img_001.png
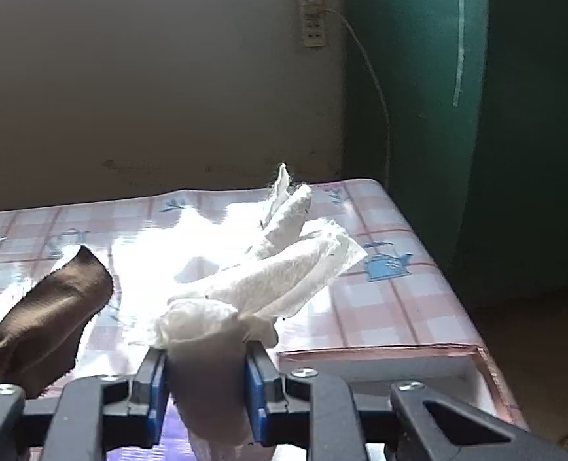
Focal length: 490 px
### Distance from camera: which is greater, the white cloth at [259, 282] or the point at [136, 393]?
The white cloth at [259, 282]

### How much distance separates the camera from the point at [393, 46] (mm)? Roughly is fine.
About 918 mm

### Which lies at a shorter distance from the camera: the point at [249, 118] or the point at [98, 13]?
The point at [98, 13]

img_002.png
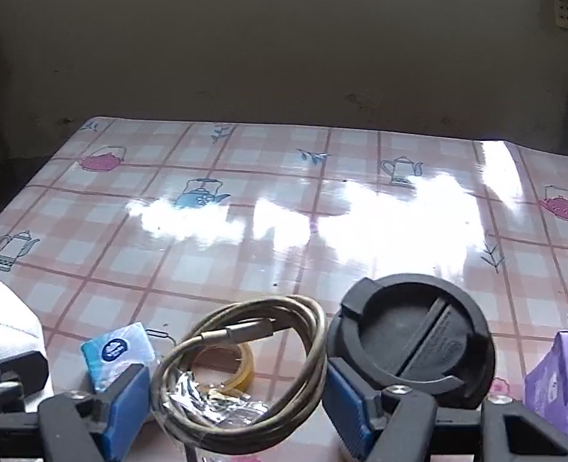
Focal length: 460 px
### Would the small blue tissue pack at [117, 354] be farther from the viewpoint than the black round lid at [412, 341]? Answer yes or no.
Yes

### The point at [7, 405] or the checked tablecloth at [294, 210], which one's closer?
The point at [7, 405]

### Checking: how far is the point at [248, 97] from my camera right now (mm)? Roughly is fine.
About 1165 mm

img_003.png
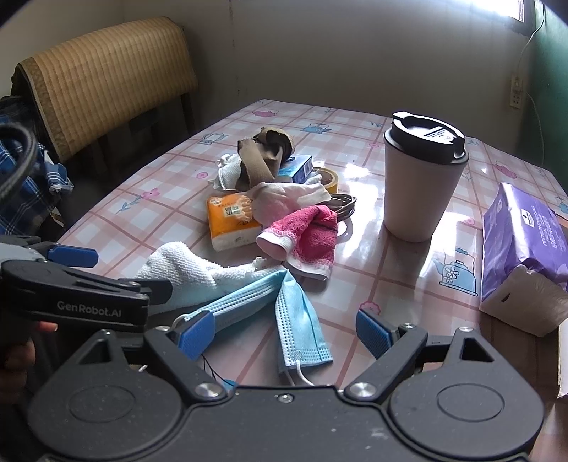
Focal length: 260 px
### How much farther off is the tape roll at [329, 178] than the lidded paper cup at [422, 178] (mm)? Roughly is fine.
About 147 mm

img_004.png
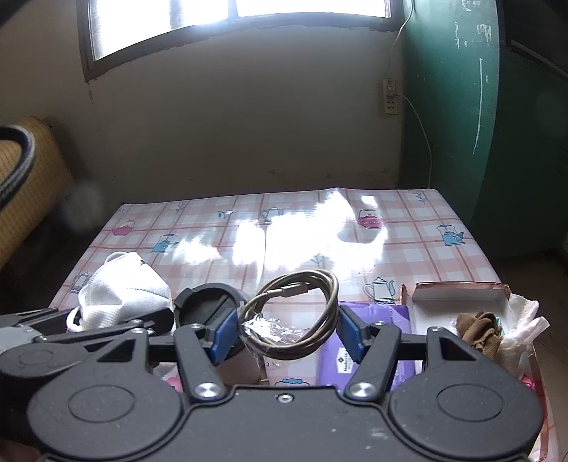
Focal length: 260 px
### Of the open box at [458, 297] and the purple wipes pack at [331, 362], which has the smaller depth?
The purple wipes pack

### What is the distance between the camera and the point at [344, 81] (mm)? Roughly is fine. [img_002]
About 1126 mm

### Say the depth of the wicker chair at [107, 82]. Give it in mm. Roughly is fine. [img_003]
About 643 mm

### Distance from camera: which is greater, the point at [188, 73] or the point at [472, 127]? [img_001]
The point at [188, 73]

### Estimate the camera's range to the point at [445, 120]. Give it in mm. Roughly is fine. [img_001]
About 790 mm

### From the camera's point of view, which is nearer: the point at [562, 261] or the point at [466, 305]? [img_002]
The point at [466, 305]

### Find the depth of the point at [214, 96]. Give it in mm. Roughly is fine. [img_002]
About 1165 mm

